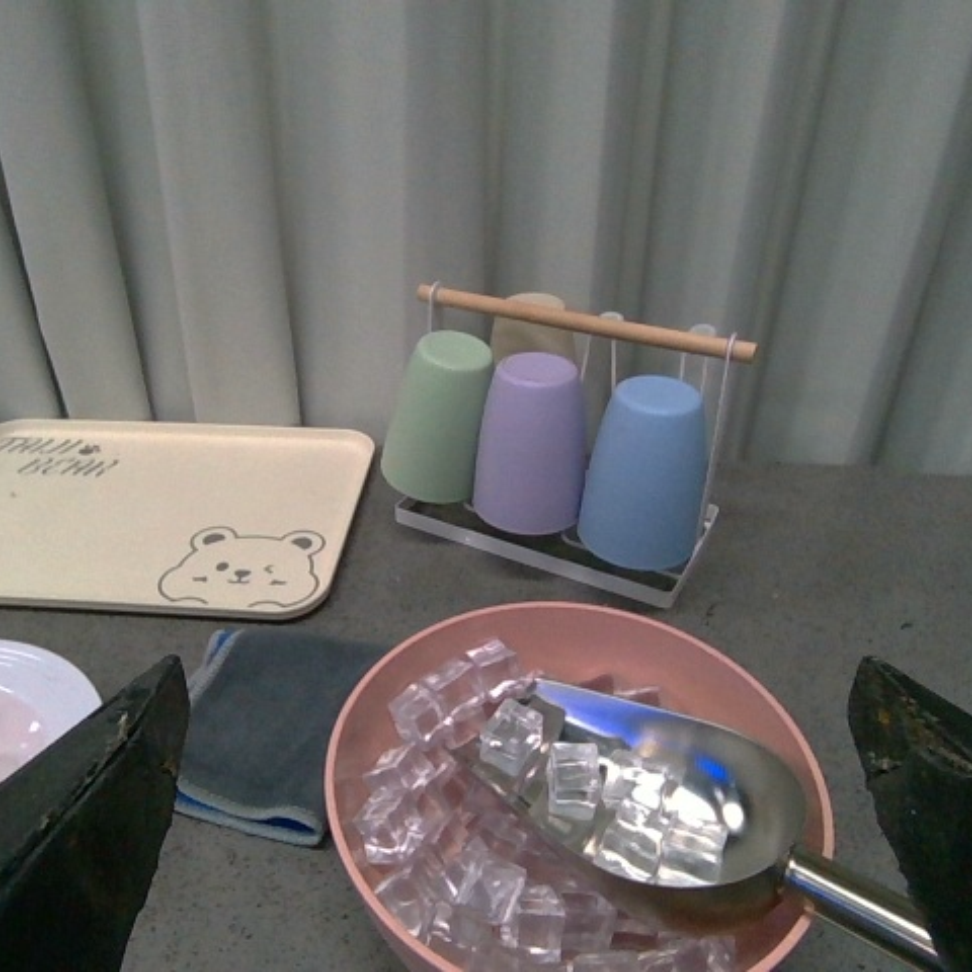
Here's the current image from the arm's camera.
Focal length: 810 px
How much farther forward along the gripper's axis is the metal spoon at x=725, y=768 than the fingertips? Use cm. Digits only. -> 14.8
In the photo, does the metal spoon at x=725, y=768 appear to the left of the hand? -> nope
